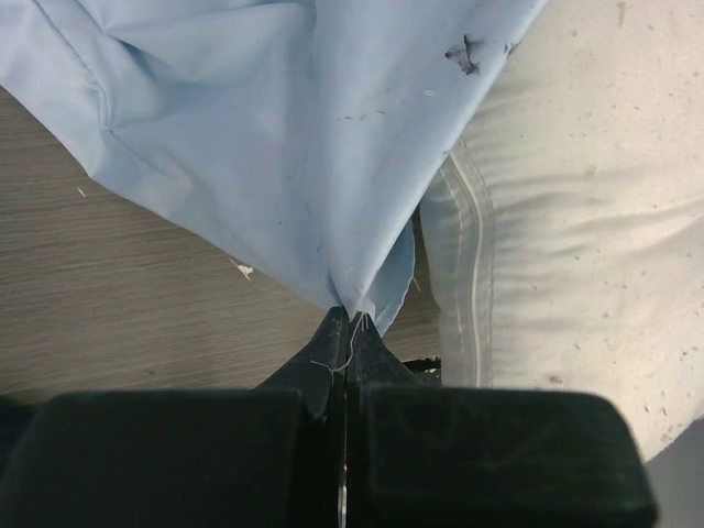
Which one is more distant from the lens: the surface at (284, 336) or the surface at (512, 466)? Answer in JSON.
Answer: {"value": "surface at (284, 336)"}
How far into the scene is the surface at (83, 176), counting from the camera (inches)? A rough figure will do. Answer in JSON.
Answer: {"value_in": 11}
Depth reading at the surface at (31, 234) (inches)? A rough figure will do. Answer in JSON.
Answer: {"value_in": 11}
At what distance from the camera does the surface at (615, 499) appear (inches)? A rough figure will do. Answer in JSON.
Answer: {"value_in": 1}
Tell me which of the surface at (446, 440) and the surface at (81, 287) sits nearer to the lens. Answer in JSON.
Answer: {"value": "surface at (446, 440)"}
